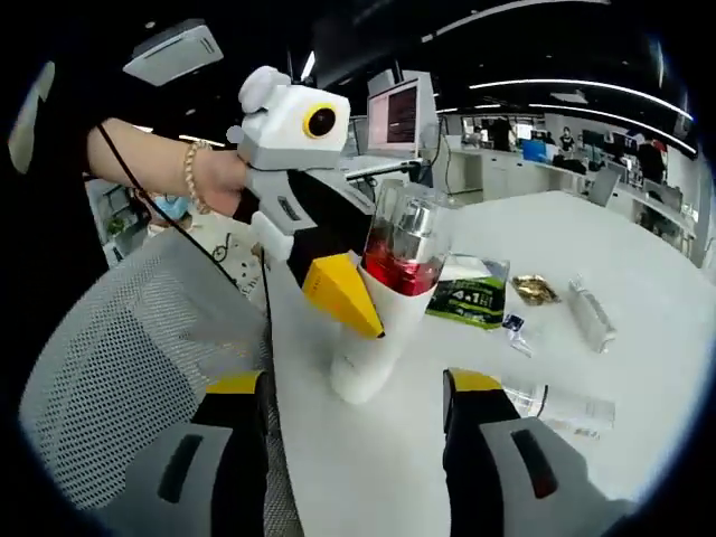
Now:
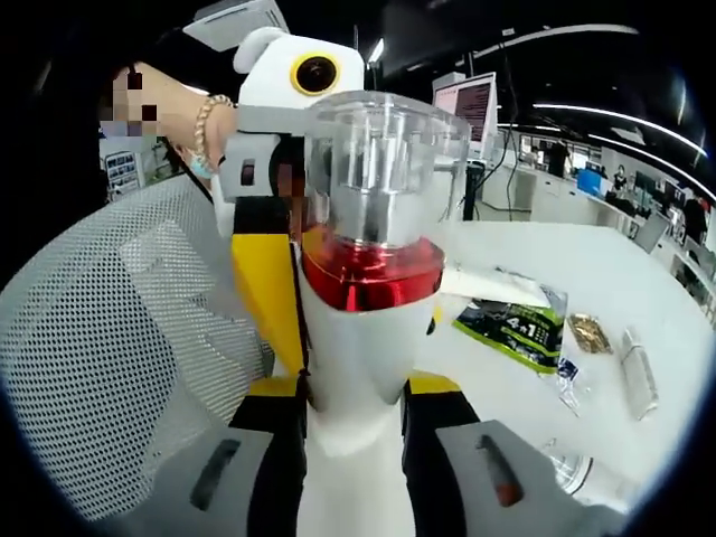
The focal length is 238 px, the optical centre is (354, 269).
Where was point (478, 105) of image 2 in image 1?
[408, 109]
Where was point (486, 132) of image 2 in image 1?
[417, 133]
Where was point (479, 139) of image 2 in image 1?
[412, 140]
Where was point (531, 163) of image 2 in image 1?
[476, 143]
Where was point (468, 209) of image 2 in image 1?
hidden
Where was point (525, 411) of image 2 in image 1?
[478, 359]
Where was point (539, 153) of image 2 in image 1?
[483, 132]
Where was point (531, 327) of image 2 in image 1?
[476, 295]
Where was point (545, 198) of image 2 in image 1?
[493, 174]
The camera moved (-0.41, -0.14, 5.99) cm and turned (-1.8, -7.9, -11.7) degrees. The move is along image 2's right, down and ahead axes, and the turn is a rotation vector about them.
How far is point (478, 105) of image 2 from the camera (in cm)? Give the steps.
Match in image 1: (408, 109)
Lens distortion: too large to triangulate
Depth ~ 43.2 cm
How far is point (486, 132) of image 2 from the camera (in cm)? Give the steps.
Match in image 1: (417, 133)
Lens distortion: too large to triangulate
Depth ~ 42.6 cm
